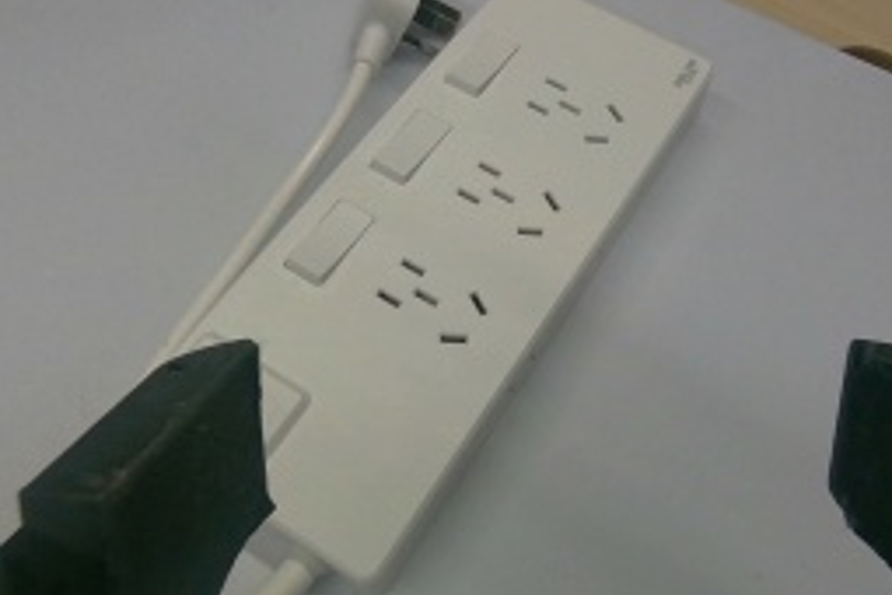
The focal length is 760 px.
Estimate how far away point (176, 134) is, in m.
0.279
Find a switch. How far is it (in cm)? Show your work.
Pixel: (323, 250)
Edge pixels: (301, 274), (355, 209)
Size in pixels = sqrt((355 - 301)^2 + (274 - 209)^2) = 85 px
Physical size ≈ 2.7 cm
Distance = focal length * physical size / size in pixels = 760 * 2.7 / 85 = 24.1 cm
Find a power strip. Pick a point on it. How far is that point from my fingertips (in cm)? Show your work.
Where the fingertips would meet: at (538, 379), depth ≈ 11.2 cm
Power strip: at (400, 295), depth ≈ 22.6 cm
Ahead = object depth - fingertip depth = 22.6 - 11.2 = 11.4 cm
Right of the fingertips ≈ -3.2 cm
Down from the fingertips ≈ -1.8 cm
Straight-line distance = sqrt(ahead^2 + right^2 + down^2) = sqrt(11.4^2 + (-3.2)^2 + (-1.8)^2) = 12.0 cm
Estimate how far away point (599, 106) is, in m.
0.260
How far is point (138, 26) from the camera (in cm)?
30.1
